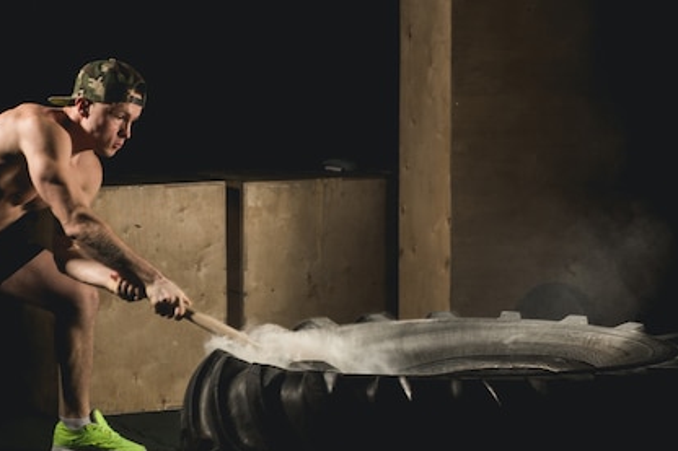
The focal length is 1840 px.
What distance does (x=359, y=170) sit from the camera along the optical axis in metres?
7.44

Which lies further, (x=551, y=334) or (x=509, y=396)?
(x=551, y=334)

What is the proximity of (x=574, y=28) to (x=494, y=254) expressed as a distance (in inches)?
33.8

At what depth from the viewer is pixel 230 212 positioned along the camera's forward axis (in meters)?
7.16

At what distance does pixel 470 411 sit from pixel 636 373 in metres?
0.45

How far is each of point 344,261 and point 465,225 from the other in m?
0.77

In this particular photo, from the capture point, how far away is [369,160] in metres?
7.87

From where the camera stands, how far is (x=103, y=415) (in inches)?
269

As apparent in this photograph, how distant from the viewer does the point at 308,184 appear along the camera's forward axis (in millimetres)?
7128

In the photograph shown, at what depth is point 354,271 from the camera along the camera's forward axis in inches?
285

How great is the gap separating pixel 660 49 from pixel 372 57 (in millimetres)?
2164

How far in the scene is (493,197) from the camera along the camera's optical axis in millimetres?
6620

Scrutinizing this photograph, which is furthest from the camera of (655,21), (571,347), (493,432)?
(655,21)

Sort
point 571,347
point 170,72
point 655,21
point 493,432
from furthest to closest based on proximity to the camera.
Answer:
point 170,72
point 655,21
point 571,347
point 493,432

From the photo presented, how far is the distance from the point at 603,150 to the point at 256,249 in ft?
4.55

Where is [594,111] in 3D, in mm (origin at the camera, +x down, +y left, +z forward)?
(-410, -918, 6646)

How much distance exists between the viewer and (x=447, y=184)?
660 centimetres

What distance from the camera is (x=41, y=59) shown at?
780 cm

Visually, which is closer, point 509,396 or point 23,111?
point 509,396

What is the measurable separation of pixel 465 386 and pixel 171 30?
4.13m

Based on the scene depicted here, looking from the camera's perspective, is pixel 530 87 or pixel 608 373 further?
pixel 530 87

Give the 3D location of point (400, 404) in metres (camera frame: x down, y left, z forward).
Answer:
(0.43, -0.15, 4.39)

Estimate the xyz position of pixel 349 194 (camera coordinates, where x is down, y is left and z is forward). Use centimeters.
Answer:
(-12, -4, 720)
